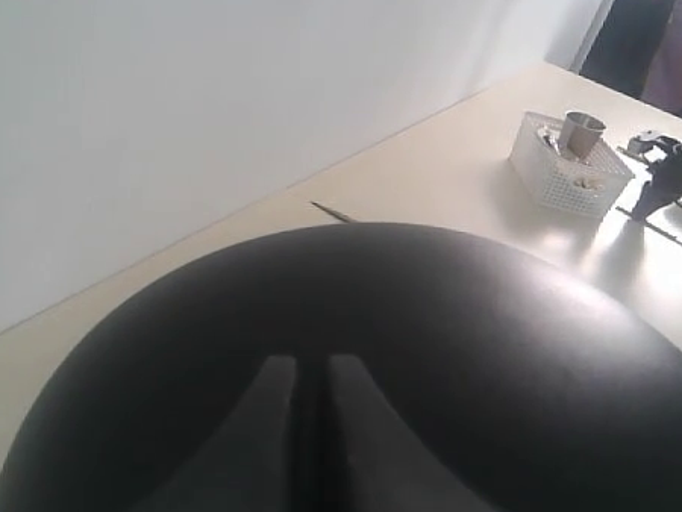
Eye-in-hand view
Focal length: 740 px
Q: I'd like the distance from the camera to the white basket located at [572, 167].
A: 113.2 cm.
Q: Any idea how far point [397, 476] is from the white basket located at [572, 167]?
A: 111.7 cm.
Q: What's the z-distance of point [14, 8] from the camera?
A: 48.2 cm.
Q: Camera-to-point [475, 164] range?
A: 124.3 cm.
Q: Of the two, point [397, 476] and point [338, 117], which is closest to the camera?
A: Point [397, 476].
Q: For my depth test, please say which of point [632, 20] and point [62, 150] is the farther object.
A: Point [632, 20].
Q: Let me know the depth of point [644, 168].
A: 140.8 cm.
